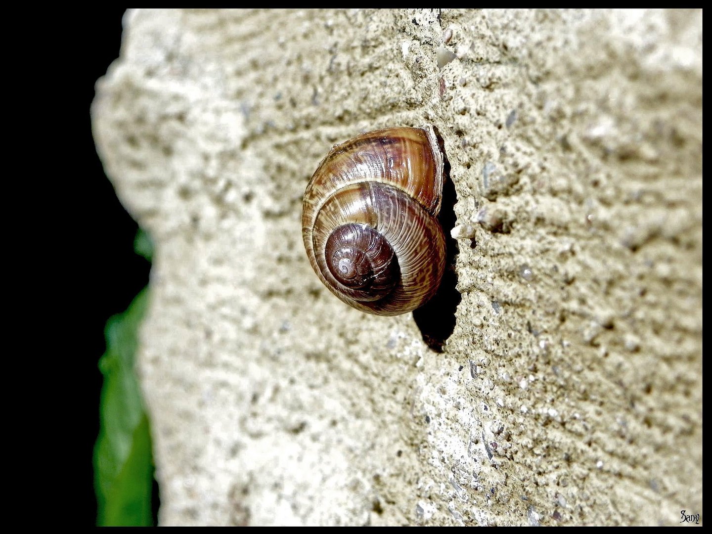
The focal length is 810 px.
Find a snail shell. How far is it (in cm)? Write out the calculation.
Pixel: (377, 221)
Edge pixels: (373, 312), (383, 129)
Size in pixels = sqrt((383 - 373)^2 + (312 - 129)^2) = 183 px
Real size: about 2.0 cm
Depth = focal length * real size / size in pixels = 810 * 2.0 / 183 = 8.9 cm
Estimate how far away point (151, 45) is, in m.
0.122
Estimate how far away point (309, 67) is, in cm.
10.3
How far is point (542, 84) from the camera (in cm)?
8.2
